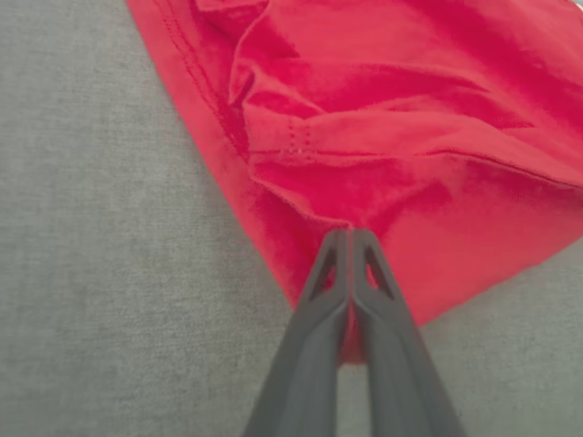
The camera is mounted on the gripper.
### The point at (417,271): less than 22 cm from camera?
Yes.

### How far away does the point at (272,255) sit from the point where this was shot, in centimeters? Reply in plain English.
Seen from the camera, the point at (272,255) lies at a depth of 14.6 cm.

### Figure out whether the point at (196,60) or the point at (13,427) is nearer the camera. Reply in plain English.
In the depth comparison of the point at (13,427) and the point at (196,60), the closer one is the point at (13,427).

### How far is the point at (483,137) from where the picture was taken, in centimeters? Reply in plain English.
The point at (483,137) sits 15.7 cm from the camera.

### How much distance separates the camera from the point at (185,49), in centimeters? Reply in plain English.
The distance from the camera to the point at (185,49) is 18.3 cm.

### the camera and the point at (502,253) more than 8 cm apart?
Yes.

